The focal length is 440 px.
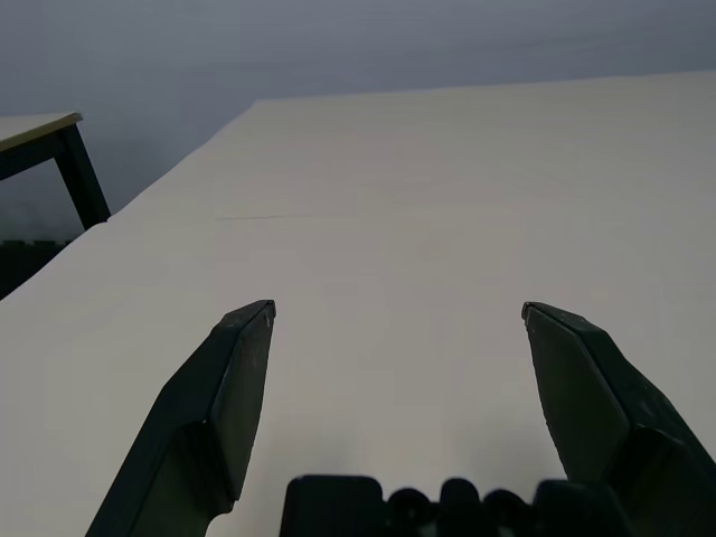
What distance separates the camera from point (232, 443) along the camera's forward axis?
84 millimetres

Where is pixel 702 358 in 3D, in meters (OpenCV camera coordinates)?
(0.171, 0.043, 0.217)

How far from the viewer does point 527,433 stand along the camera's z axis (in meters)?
0.186

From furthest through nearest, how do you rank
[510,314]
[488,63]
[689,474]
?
[488,63] → [510,314] → [689,474]

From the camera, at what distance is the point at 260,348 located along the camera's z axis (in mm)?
109

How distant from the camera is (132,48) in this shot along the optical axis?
3.300 feet

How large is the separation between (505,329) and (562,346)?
0.148 meters

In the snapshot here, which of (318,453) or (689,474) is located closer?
(689,474)

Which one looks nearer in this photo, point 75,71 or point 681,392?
point 681,392

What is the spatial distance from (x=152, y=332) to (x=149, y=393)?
0.049 meters

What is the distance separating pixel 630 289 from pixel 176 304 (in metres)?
0.282

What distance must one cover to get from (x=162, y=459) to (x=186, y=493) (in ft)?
0.035

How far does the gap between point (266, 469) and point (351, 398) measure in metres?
0.049

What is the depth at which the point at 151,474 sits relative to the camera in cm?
6.5

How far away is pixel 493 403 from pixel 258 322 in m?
0.134

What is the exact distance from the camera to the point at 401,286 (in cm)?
28.3

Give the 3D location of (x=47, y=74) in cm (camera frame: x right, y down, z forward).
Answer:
(-76.5, -48.8, 108.4)

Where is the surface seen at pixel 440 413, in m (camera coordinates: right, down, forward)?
(0.037, 0.063, 0.197)

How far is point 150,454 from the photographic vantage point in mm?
68

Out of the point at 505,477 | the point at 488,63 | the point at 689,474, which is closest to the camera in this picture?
the point at 689,474

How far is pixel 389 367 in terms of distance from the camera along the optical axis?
223 mm

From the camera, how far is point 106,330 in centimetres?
25.9

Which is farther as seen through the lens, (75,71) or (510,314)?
(75,71)
